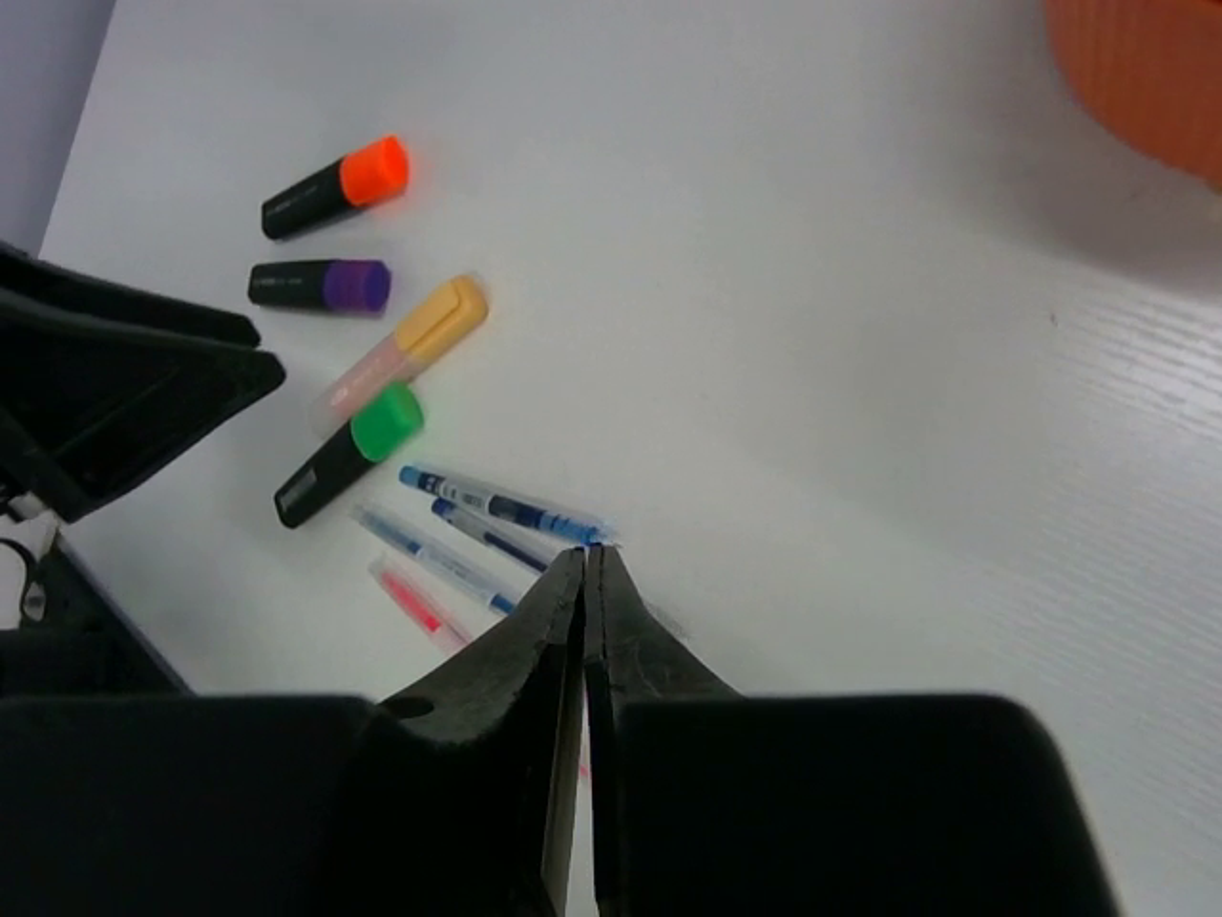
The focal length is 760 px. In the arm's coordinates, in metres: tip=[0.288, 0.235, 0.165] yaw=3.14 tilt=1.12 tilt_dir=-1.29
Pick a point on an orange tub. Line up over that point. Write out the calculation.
Orange tub: at (1138, 62)
Going straight down, the gripper lands at: (799, 574)
Offset right in the picture ≈ 0.107 m
Offset up in the picture ≈ 0.107 m
Picture right, in the arm's axes = (cos(yaw), sin(yaw)) = (cos(3.14), sin(3.14)) = (-1.000, 0.002)
Picture up, in the arm's axes = (-sin(yaw), cos(yaw)) = (-0.002, -1.000)
Move = offset right * picture right + offset up * picture up = 0.107 * (-1.000, 0.002) + 0.107 * (-0.002, -1.000) = (-0.107, -0.107) m
Target = tip + move = (0.288, 0.235) + (-0.107, -0.107) = (0.181, 0.128) m
Distance to move = sqrt((-0.107)^2 + (-0.107)^2) = 0.151 m
Lined up before moving (within 0.02 m)? 0.151 >= 0.02, so no
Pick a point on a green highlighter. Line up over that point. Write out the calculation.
Green highlighter: at (388, 421)
Going straight down, the gripper lands at: (799, 574)
Offset right in the picture ≈ -0.185 m
Offset up in the picture ≈ 0.076 m
Picture right, in the arm's axes = (cos(yaw), sin(yaw)) = (cos(3.14), sin(3.14)) = (-1.000, 0.002)
Picture up, in the arm's axes = (-sin(yaw), cos(yaw)) = (-0.002, -1.000)
Move = offset right * picture right + offset up * picture up = -0.185 * (-1.000, 0.002) + 0.076 * (-0.002, -1.000) = (0.185, -0.076) m
Target = tip + move = (0.288, 0.235) + (0.185, -0.076) = (0.473, 0.159) m
Distance to move = sqrt(0.185^2 + (-0.076)^2) = 0.200 m
Lined up before moving (within 0.02 m)? 0.200 >= 0.02, so no
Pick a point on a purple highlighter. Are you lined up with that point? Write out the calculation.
Purple highlighter: at (346, 287)
Going straight down, the gripper lands at: (799, 574)
Offset right in the picture ≈ -0.212 m
Offset up in the picture ≈ 0.146 m
Picture right, in the arm's axes = (cos(yaw), sin(yaw)) = (cos(3.14), sin(3.14)) = (-1.000, 0.002)
Picture up, in the arm's axes = (-sin(yaw), cos(yaw)) = (-0.002, -1.000)
Move = offset right * picture right + offset up * picture up = -0.212 * (-1.000, 0.002) + 0.146 * (-0.002, -1.000) = (0.212, -0.146) m
Target = tip + move = (0.288, 0.235) + (0.212, -0.146) = (0.500, 0.089) m
Distance to move = sqrt(0.212^2 + (-0.146)^2) = 0.257 m
Lined up (within 0.02 m)? 0.257 >= 0.02, so no
